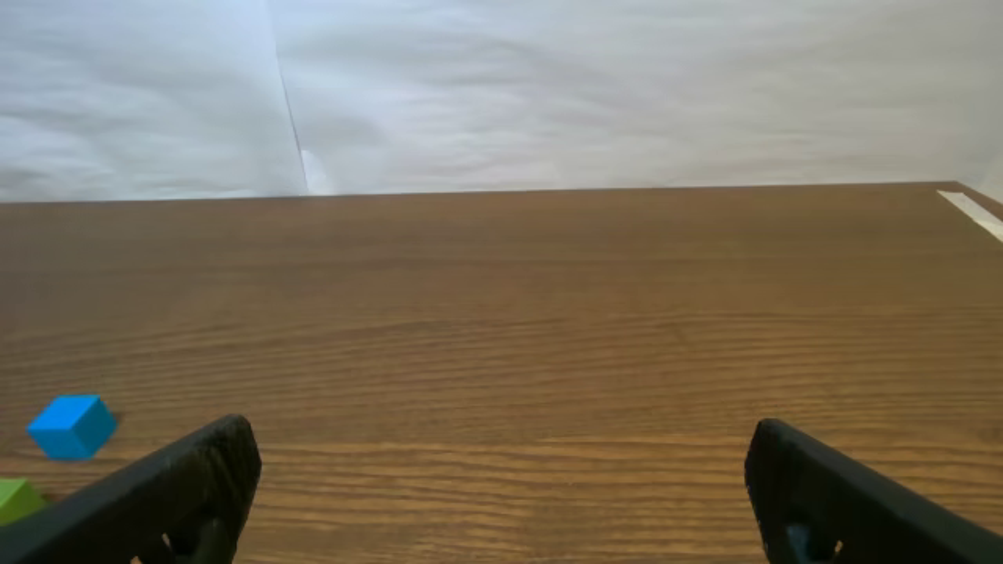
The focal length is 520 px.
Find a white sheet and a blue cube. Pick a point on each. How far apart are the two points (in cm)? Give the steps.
White sheet: at (144, 112), depth ≈ 57.5 cm
Blue cube: at (71, 430), depth ≈ 29.6 cm
Difference in the image plane ≈ 32.0 cm
Depth difference = 57.5 - 29.6 = 27.9 cm
Total distance = √(difference in the image plane² + depth difference²) = √(32.0² + 27.9²) = 42.5 cm
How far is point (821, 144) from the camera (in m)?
0.606
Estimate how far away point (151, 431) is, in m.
0.321
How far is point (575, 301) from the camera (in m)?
0.434
